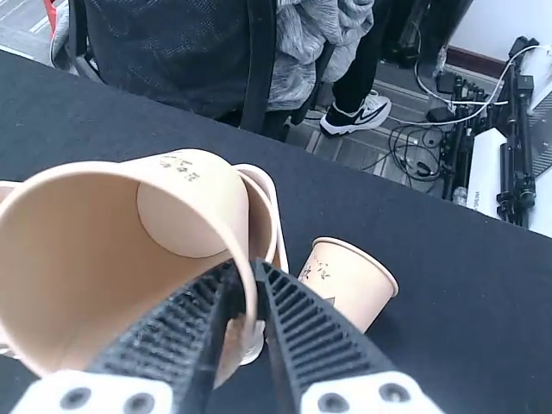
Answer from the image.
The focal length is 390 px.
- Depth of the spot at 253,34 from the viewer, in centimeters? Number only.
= 62.7
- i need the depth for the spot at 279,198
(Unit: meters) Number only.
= 0.380
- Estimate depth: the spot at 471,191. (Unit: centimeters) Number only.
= 125.2
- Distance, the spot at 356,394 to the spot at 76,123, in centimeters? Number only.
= 42.3
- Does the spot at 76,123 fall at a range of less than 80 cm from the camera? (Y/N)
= Y
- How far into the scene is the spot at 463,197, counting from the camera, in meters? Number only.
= 1.257
